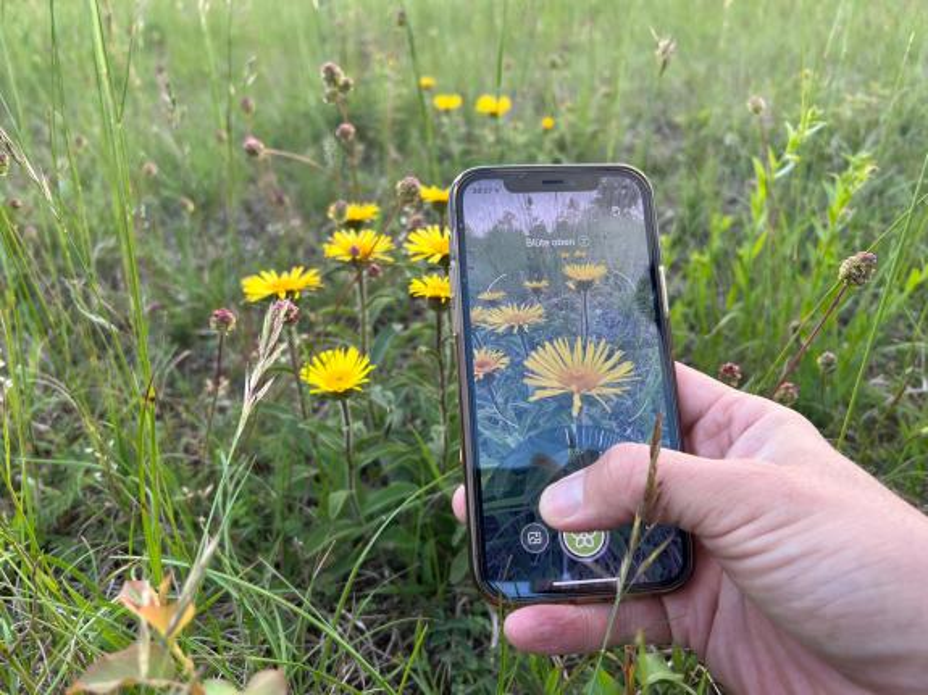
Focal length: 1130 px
What's the spatial distance between the black smartphone near (559, 368) and the phone frame near (465, 365), in meters?
0.034 m
The phone frame less wide than 0.04 m? True or false?
false
how long is the thing, the black smartphone near (559, 368)
Answer in meters.
0.149 m
I need the width of the black smartphone near (559, 368). Answer in meters.
0.074 m
